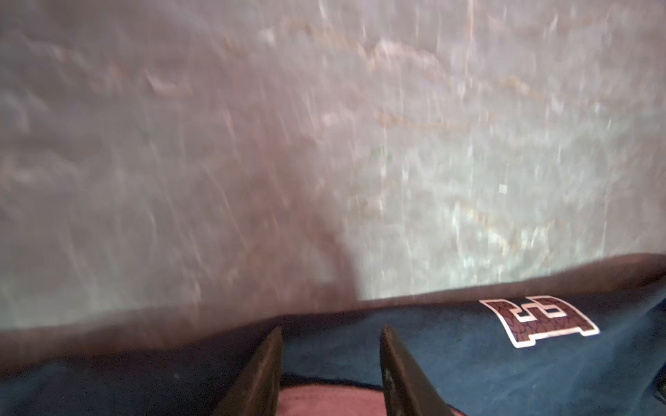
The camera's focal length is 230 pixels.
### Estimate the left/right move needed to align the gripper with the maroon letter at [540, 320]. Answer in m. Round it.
0.12 right

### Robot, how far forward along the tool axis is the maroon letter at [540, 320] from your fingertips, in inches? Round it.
1

